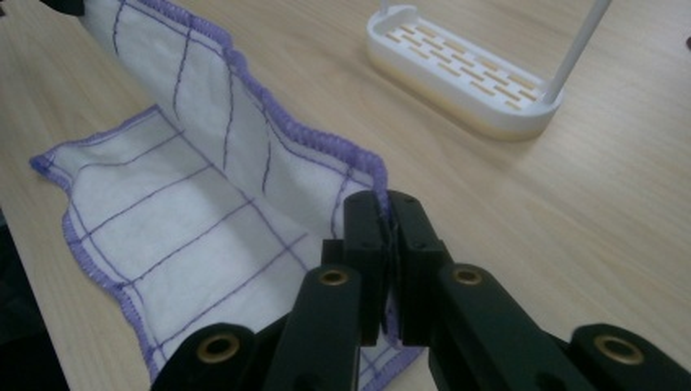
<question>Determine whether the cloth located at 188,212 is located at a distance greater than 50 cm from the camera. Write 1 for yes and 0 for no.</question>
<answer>0</answer>
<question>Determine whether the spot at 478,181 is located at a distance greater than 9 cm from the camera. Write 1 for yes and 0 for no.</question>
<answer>1</answer>
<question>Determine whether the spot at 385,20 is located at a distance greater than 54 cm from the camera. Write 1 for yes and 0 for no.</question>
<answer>0</answer>
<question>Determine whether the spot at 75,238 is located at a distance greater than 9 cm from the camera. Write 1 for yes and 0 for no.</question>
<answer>1</answer>
